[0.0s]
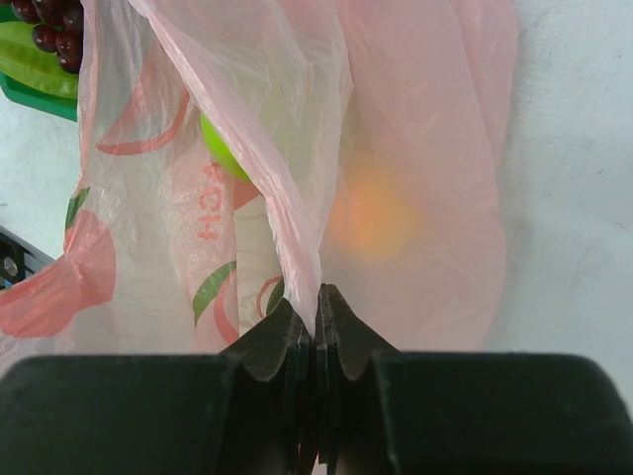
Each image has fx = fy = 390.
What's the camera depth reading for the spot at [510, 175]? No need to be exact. 0.25 m from the camera.
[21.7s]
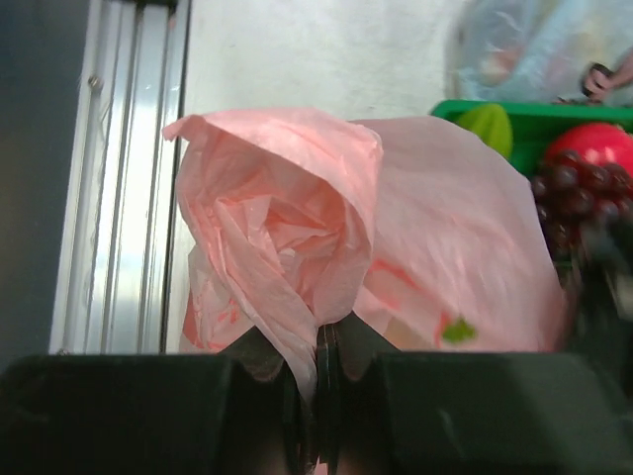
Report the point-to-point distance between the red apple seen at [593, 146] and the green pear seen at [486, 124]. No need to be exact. Somewhere around 0.11 m.
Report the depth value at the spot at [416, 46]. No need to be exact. 0.41 m.
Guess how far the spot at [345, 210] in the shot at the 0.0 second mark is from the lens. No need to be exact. 0.31 m from the camera.
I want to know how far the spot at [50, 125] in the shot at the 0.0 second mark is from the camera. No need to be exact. It's about 0.45 m away.
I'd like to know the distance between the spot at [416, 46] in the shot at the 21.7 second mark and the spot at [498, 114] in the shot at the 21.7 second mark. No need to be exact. Around 0.14 m.
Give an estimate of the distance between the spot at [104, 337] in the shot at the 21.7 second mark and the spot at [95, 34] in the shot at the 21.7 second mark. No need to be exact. Roughly 0.28 m in a straight line.
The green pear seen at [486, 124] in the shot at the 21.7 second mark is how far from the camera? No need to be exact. The camera is 0.32 m from the green pear seen at [486, 124] in the shot at the 21.7 second mark.
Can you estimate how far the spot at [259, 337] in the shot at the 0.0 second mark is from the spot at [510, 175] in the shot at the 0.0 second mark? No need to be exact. roughly 0.22 m
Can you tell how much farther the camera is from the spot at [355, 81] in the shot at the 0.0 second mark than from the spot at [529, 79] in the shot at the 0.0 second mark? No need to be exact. That's about 0.05 m.
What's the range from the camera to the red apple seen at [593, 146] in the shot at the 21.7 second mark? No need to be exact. It's roughly 0.35 m from the lens.
